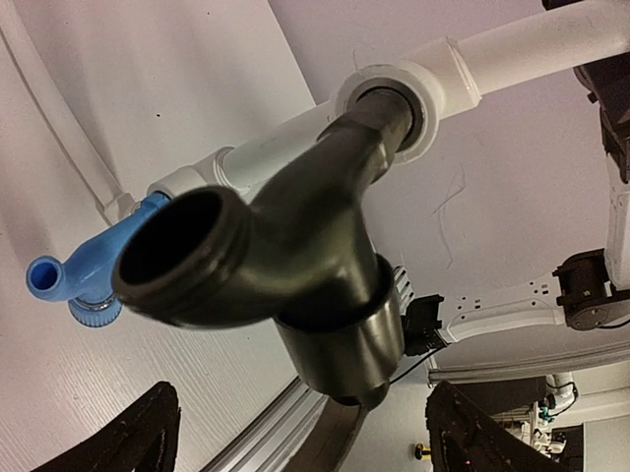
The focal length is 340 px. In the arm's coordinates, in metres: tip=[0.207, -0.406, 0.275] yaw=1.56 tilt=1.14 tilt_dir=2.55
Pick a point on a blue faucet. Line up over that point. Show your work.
Blue faucet: at (80, 282)
Going straight down, the gripper lands at: (87, 360)
Error right in the picture ≈ -0.048 m
Error up in the picture ≈ 0.041 m
Picture right, in the arm's axes = (cos(yaw), sin(yaw)) = (cos(1.56), sin(1.56)) = (0.011, 1.000)
Picture up, in the arm's axes = (-sin(yaw), cos(yaw)) = (-1.000, 0.011)
Move = error right × picture right + error up × picture up = -0.048 × (0.011, 1.000) + 0.041 × (-1.000, 0.011) = (-0.042, -0.048) m
Goal = tip + move = (0.207, -0.406) + (-0.042, -0.048) = (0.165, -0.454) m
Distance to move = √((-0.042)² + (-0.048)²) = 0.064 m
Already lined up (within 0.02 m)? 0.064 ≥ 0.02, so no
